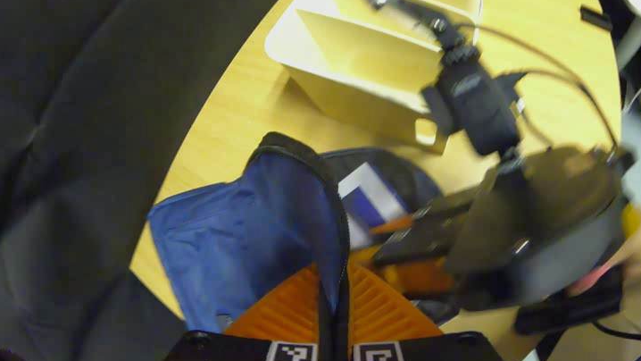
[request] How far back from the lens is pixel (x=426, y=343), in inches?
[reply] About 2.7 inches from the camera.
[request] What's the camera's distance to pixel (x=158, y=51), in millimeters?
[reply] Close to 365 millimeters.
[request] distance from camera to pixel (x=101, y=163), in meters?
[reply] Estimated at 0.367 meters.
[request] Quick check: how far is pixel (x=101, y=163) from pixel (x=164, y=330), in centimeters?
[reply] Just about 50.7 centimeters.
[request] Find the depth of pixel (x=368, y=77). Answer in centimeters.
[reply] Its depth is about 44.1 centimeters.
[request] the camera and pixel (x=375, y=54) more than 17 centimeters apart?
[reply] yes
